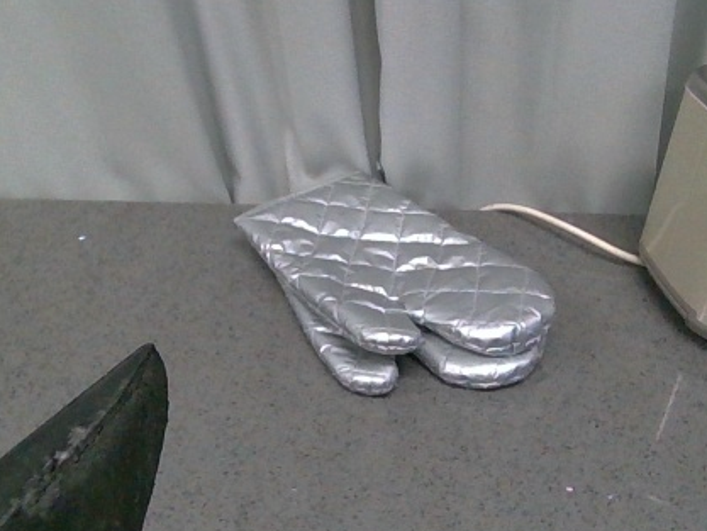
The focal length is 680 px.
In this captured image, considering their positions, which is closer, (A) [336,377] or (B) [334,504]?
(B) [334,504]

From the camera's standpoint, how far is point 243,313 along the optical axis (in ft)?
1.806

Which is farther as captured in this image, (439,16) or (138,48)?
(138,48)

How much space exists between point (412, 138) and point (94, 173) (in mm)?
319

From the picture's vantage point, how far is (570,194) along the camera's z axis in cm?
67.0

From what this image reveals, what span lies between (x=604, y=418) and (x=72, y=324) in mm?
403

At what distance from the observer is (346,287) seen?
51.5 centimetres

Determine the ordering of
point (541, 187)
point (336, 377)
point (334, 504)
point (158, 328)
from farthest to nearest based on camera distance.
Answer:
point (541, 187) > point (158, 328) > point (336, 377) > point (334, 504)

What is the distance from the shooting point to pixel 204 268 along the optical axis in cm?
60.1

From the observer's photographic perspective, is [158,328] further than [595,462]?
Yes

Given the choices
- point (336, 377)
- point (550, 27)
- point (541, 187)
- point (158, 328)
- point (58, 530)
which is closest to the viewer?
point (58, 530)

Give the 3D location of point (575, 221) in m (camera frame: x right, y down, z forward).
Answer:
(0.223, -0.044, 0.669)

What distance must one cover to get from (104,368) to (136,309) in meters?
0.069

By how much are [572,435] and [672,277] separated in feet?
0.567

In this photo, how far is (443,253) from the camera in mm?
553

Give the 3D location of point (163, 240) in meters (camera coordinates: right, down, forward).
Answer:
(-0.176, -0.024, 0.635)

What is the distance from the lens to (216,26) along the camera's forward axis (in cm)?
58.7

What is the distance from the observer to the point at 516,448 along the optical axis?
43.9 cm

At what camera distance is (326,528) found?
15.44 inches

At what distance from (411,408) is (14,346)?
0.299 m

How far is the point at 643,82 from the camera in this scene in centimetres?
58.9

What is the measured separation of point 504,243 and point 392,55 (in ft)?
0.667

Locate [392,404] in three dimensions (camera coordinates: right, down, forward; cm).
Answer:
(2.7, 9.5, 47.0)
